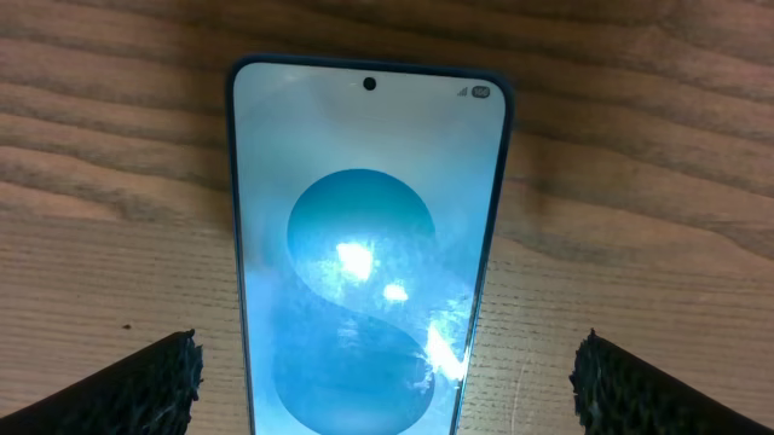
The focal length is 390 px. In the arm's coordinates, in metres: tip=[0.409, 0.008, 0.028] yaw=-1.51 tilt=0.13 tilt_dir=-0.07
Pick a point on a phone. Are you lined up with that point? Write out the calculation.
Phone: pixel (369, 139)
Going straight down, the gripper lands at: (385, 297)
Gap right in the image ≈ -0.004 m
Gap up in the image ≈ 0.048 m
Image right, in the arm's axes = (cos(yaw), sin(yaw)) = (cos(-1.51), sin(-1.51)) = (0.061, -0.998)
Image up, in the arm's axes = (-sin(yaw), cos(yaw)) = (0.998, 0.061)
Move = gap right × image right + gap up × image up = -0.004 × (0.061, -0.998) + 0.048 × (0.998, 0.061) = (0.048, 0.007) m
Target = tip + move = (0.409, 0.008) + (0.048, 0.007) = (0.457, 0.015) m
Length of the move = √(0.048² + 0.007²) = 0.049 m
Lined up (within 0.02 m)? 0.049 ≥ 0.02, so no
